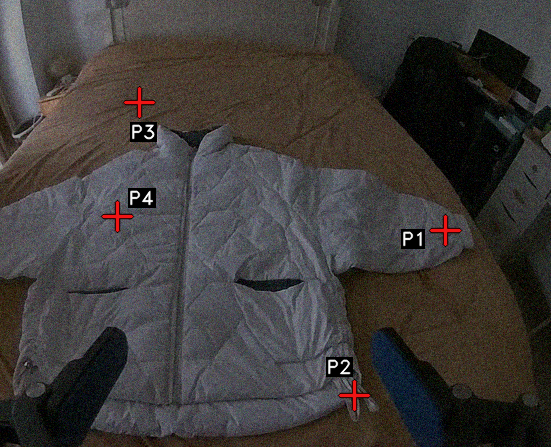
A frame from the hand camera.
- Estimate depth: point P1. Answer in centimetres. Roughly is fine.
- approximately 68 centimetres
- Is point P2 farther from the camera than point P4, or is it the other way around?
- point P4
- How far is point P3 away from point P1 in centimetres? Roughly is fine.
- approximately 124 centimetres
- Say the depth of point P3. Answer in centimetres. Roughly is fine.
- approximately 107 centimetres
